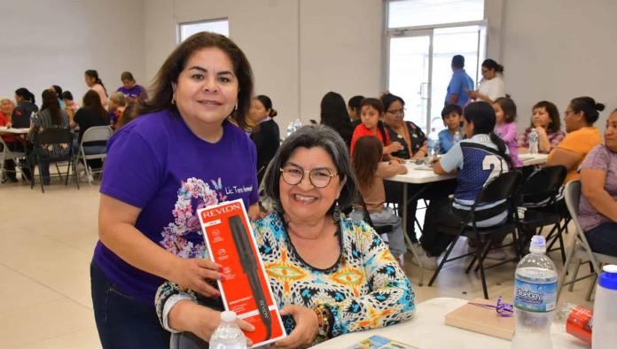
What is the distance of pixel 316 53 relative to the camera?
11.1m

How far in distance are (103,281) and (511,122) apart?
505 centimetres

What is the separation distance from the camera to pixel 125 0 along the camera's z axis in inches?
547

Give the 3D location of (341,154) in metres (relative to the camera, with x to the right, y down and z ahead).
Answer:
(0.10, -0.06, 1.78)

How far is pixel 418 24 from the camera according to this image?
31.9ft

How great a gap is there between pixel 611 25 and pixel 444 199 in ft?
15.6

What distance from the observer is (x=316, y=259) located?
1.71m

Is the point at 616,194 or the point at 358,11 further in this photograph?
the point at 358,11

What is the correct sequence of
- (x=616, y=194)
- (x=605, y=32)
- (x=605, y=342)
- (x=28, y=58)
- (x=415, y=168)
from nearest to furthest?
(x=605, y=342), (x=616, y=194), (x=415, y=168), (x=605, y=32), (x=28, y=58)

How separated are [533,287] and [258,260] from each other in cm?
64

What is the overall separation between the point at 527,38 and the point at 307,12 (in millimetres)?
4329

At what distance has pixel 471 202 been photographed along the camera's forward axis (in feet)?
13.4

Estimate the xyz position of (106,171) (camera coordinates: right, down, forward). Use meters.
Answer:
(-0.53, -0.01, 1.54)

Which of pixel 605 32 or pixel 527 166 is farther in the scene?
pixel 605 32

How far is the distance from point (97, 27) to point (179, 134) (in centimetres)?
1296

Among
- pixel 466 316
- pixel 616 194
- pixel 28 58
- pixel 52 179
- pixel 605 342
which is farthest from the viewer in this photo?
pixel 28 58

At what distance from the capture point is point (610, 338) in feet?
4.27

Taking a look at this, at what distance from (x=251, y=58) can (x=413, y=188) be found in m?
7.92

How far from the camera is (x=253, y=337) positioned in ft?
4.44

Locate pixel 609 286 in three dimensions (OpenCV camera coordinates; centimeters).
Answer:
(65, 24, 127)

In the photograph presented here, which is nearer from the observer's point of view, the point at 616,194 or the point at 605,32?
the point at 616,194

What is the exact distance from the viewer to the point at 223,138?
177 centimetres

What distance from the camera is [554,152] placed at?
455 cm
